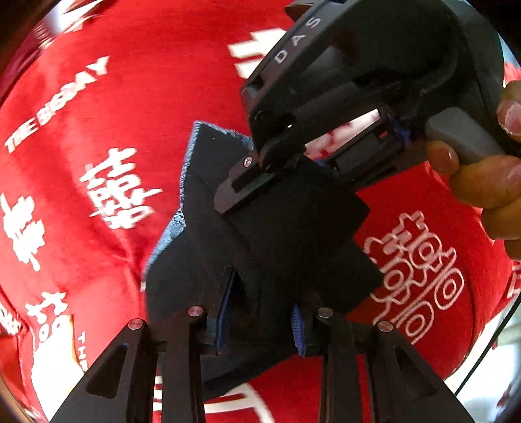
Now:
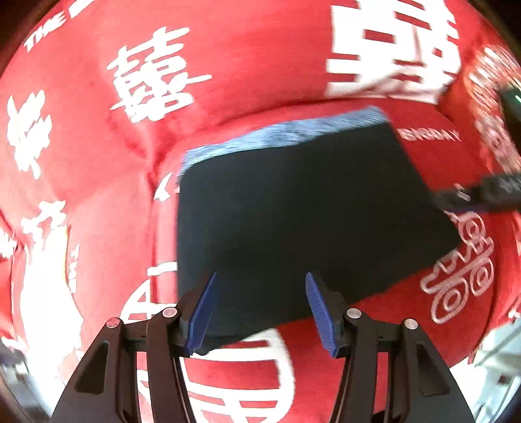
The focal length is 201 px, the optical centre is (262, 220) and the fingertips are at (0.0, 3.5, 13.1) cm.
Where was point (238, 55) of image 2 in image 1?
[176, 170]
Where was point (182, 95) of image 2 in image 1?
[143, 207]
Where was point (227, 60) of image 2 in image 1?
[169, 175]
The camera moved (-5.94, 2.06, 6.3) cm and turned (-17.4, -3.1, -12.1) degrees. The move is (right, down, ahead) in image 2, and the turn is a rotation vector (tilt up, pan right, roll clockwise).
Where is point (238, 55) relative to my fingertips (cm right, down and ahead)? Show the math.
Match in image 1: (176, 170)
Lens distortion: noticeable, but triangulation still works here
Corrected for the turn = (176, 170) rotated by (17.4, 3.1, 12.1) degrees = (198, 81)
Parallax in x = 198 - 238 = -40 px
Pixels from centre = 198 - 262 = -64 px
Depth = (focal length * move right - pixels from centre * move ahead) / parallax = (201 * (-5.94) - (-64) * 6.3) / (-40) = (-1193.94 - (-403.2)) / (-40) = -790.74 / (-40) = 19.8 cm
Right of the camera: about -3.2 cm
Down from the camera: about -22.0 cm
From the fingertips = (right, down, depth) - fingertips = (-3.2, -22.0, 19.8) - (0.0, 3.5, 13.1) = (-3.2, -25.5, 6.7) cm
Between the fingers? no
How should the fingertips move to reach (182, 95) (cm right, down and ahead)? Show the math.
Match in image 1: (143, 207)
Lens distortion: too large to triangulate
Estimated depth: about 22.5 cm
Right of the camera: about -11.1 cm
Down from the camera: about -17.6 cm
From the fingertips = (right, down, depth) - fingertips = (-11.1, -17.6, 22.5) - (0.0, 3.5, 13.1) = (-11.1, -21.1, 9.4) cm
Between the fingers? no
